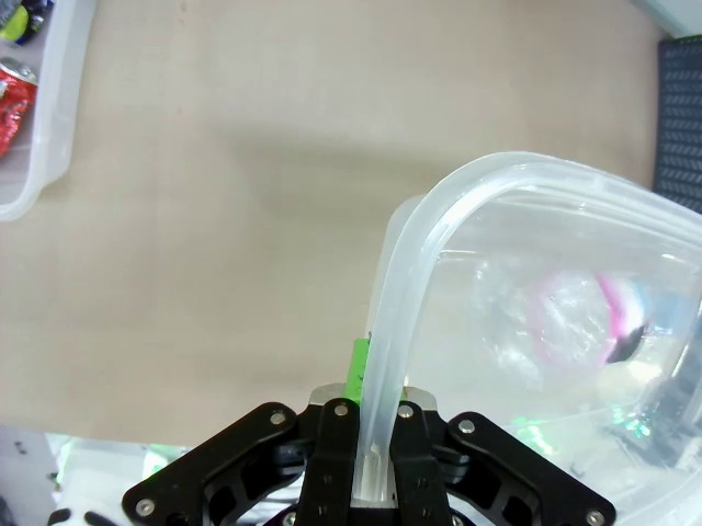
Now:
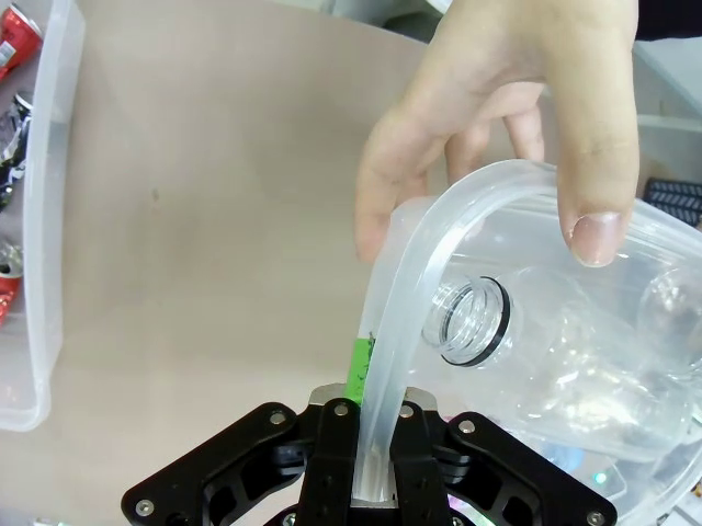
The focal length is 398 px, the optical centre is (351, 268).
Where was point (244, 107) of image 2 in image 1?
out of view
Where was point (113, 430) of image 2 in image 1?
[116, 278]
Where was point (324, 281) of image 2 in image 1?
[349, 83]
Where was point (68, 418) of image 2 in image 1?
[68, 269]
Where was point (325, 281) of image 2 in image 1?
[350, 83]
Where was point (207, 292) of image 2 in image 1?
[229, 94]
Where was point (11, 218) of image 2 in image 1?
[36, 51]
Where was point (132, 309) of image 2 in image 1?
[148, 120]
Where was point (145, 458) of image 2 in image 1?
[151, 316]
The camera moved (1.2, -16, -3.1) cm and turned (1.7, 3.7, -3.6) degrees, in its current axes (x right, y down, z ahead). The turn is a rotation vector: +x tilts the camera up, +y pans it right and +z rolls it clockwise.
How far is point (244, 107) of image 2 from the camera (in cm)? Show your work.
Same point in image 1: out of view, so can't triangulate
Depth ≈ 28.8 cm
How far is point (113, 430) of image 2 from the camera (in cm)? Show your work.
Same point in image 1: (116, 278)
Lens distortion: too large to triangulate
Depth ≈ 33.0 cm
